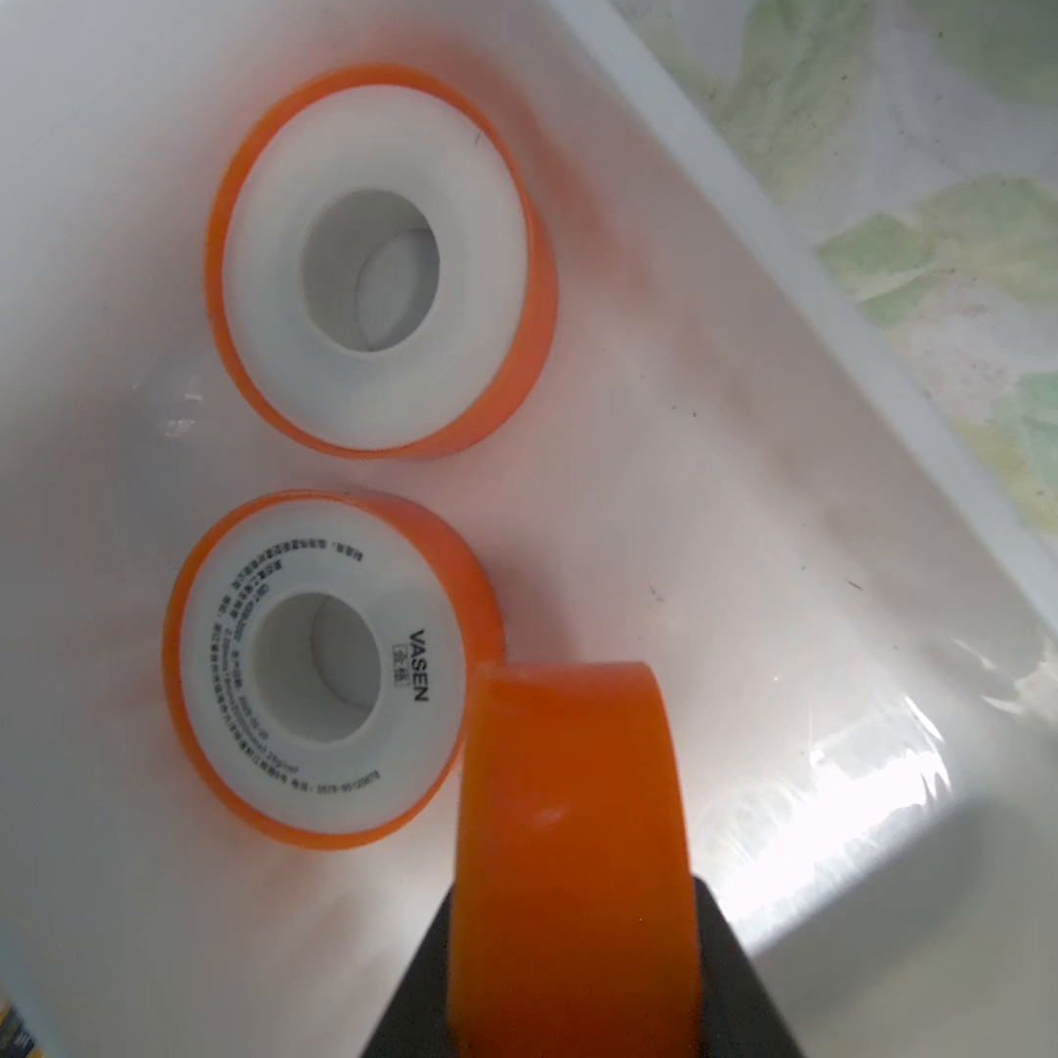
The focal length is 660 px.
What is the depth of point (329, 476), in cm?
15.7
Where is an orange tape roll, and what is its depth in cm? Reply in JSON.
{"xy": [571, 897], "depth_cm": 6.6}
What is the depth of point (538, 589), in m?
0.15
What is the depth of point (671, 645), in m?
0.14
